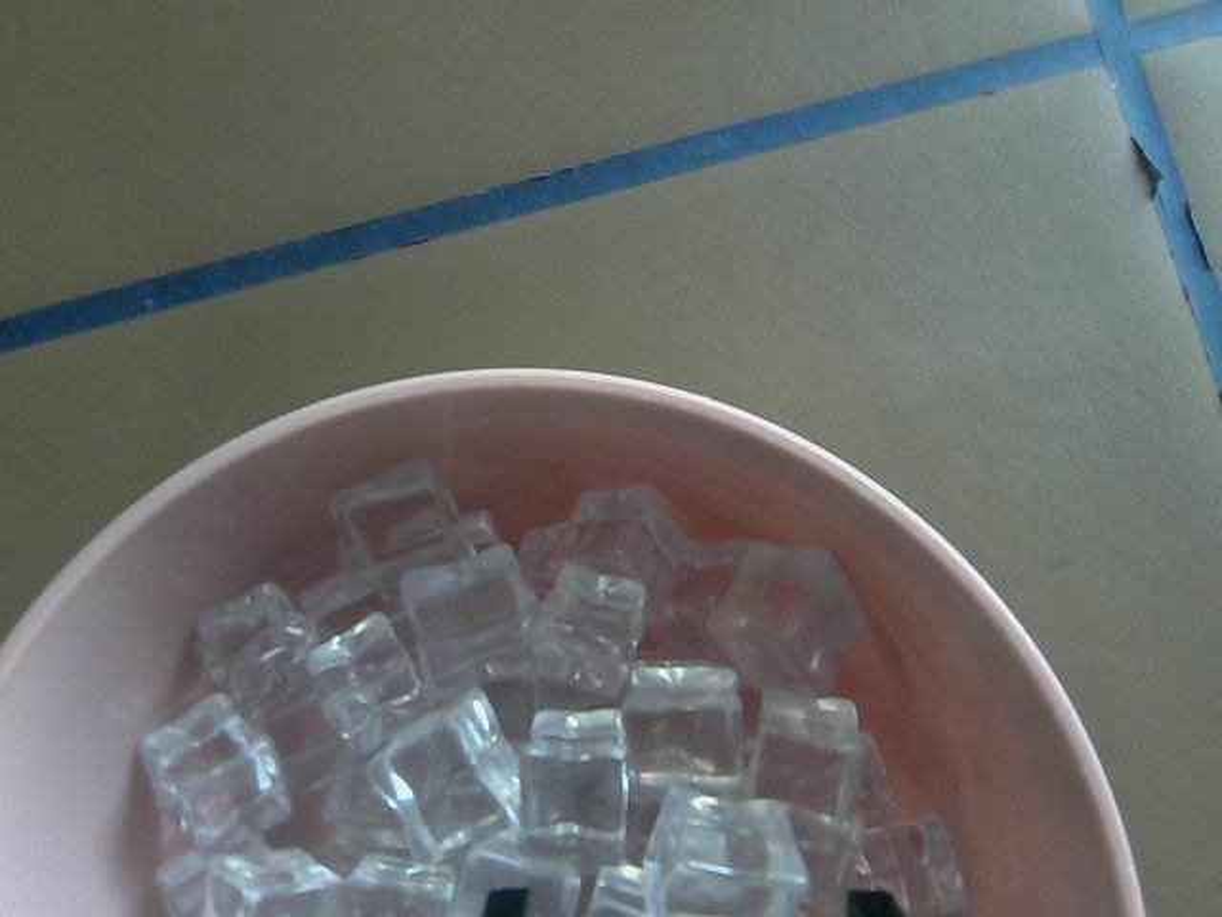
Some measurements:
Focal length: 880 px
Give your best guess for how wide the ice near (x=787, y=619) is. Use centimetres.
2.6
